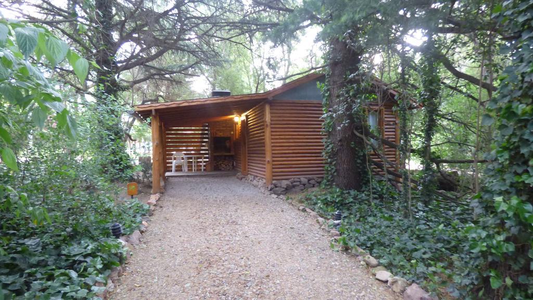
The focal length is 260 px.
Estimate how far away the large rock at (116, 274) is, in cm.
289.6
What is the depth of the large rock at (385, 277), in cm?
286.7
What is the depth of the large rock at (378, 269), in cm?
301.0
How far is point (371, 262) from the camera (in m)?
3.154
